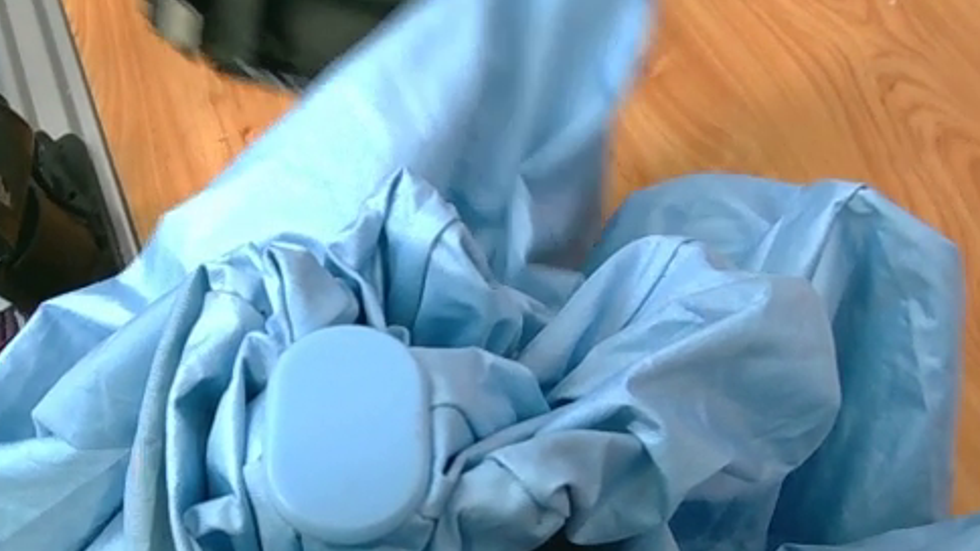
> Looking at the round blue tip cap, how wide is it in mm?
18
> How far is the round blue tip cap from me, looking through this camera in mm?
96
